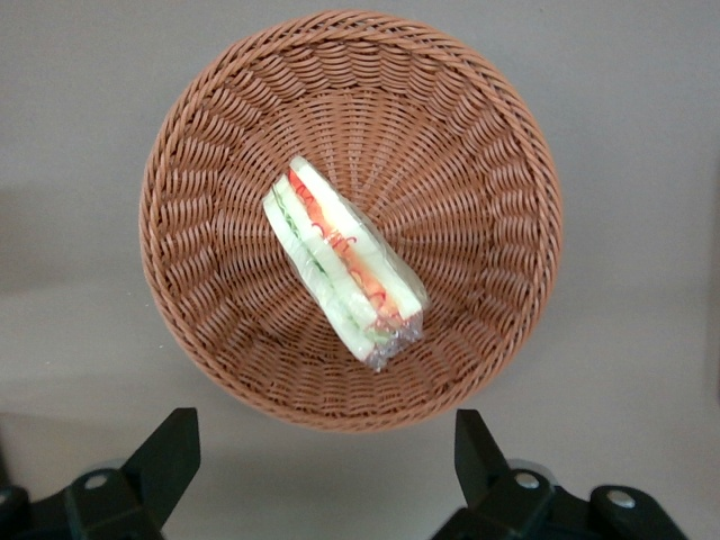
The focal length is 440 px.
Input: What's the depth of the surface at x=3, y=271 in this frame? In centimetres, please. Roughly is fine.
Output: 36cm.
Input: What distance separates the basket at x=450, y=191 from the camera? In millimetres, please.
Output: 331mm.
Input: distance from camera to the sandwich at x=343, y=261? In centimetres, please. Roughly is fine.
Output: 26cm.
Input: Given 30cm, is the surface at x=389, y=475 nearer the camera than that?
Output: No.
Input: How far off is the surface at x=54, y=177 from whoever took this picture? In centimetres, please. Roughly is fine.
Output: 34cm.
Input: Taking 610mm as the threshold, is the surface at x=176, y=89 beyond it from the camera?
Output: No.
